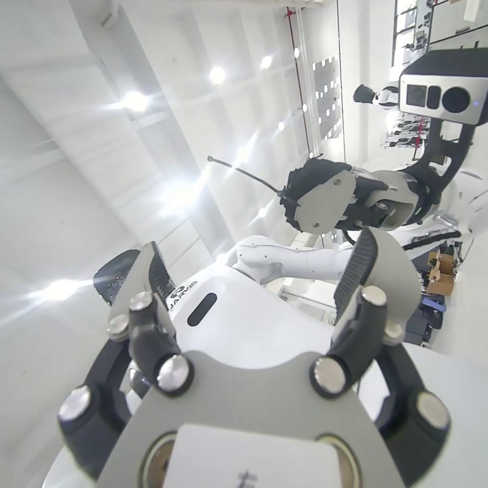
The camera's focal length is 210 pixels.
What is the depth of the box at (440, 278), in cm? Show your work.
Physical size ≈ 73.6 cm
Edge pixels: (439, 294), (442, 254)
Size in pixels = √((442 − 439)² + (294 − 254)²) = 40 px
Distance = focal length × physical size / size in pixels = 210 × 73.6 / 40 = 386.4 cm
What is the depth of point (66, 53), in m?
3.243
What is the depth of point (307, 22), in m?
5.437
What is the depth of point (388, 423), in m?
0.061
